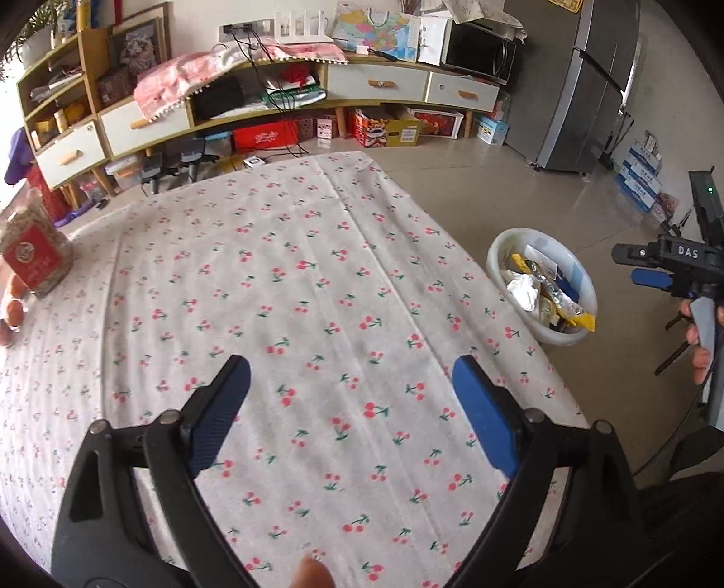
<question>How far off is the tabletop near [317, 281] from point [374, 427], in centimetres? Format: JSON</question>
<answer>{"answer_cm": 14.0}</answer>
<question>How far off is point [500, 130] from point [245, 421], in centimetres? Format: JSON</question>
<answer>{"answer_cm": 180.7}</answer>
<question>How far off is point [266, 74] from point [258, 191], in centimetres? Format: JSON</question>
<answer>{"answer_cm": 94.6}</answer>
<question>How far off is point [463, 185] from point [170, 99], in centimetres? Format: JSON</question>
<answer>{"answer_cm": 117.8}</answer>
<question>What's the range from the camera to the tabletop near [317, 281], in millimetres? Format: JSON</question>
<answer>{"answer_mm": 259}</answer>
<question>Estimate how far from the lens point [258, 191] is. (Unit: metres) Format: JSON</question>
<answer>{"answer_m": 0.342}</answer>
